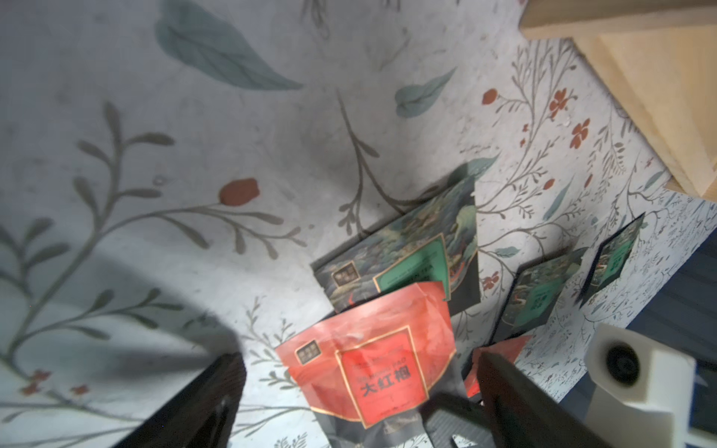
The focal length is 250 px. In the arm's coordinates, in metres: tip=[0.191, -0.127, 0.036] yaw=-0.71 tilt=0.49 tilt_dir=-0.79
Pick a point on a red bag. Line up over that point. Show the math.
Red bag: pixel (369, 363)
Where the gripper would land: (336, 324)
Offset right in the picture ~ 0.013 m
Offset up in the picture ~ -0.022 m
Picture right, in the arm's axes = (cos(yaw), sin(yaw)) = (cos(-0.71), sin(-0.71)) = (0.758, -0.652)
Picture up, in the arm's axes = (-sin(yaw), cos(yaw)) = (0.652, 0.758)
Move = offset right * picture right + offset up * picture up = 0.013 * (0.758, -0.652) + (-0.022) * (0.652, 0.758) = (-0.004, -0.025) m
Goal = tip + move = (0.191, -0.127) + (-0.004, -0.025) = (0.187, -0.152) m
Distance to move = sqrt((-0.004)**2 + (-0.025)**2) = 0.025 m
Lined up before moving (within 0.02 m)? 0.025 >= 0.02, so no
